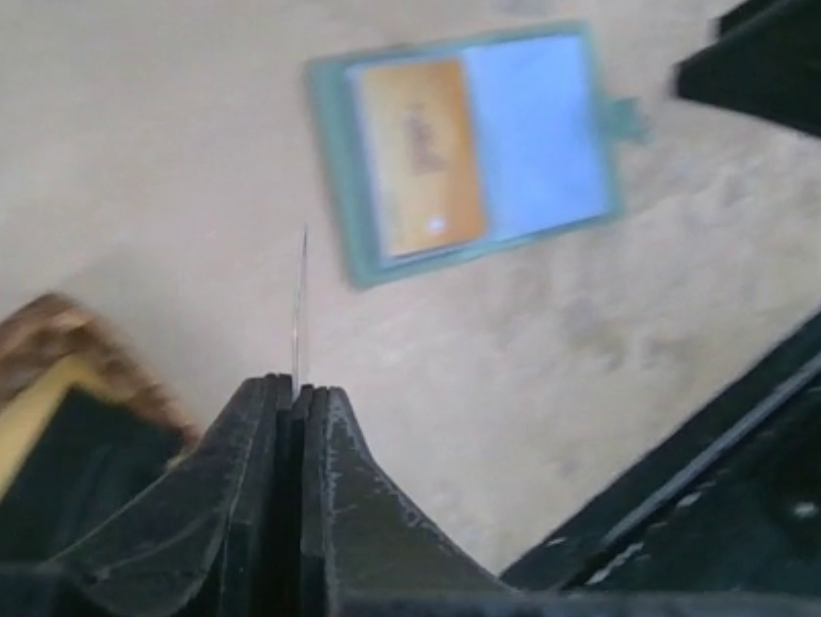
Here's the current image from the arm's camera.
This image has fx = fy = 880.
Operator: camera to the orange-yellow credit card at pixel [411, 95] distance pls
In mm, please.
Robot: 419 millimetres.
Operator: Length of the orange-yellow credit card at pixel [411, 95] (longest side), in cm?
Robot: 8.9 centimetres.
